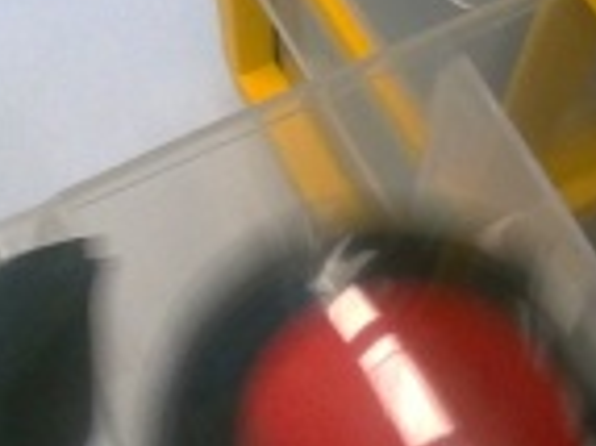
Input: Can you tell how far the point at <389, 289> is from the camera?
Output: 8.8cm
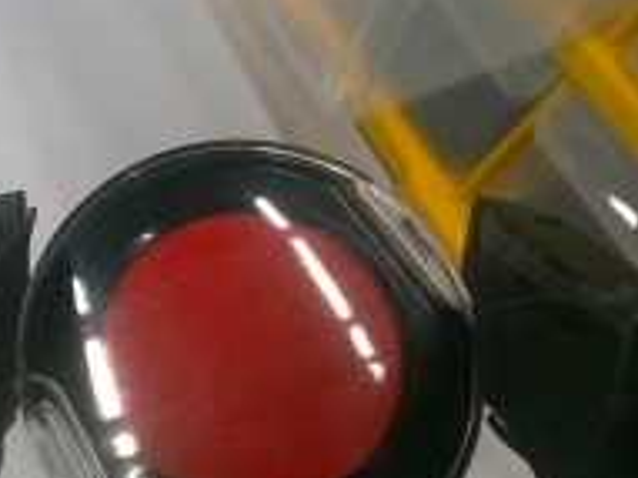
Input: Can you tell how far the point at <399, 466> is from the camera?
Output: 7.7cm
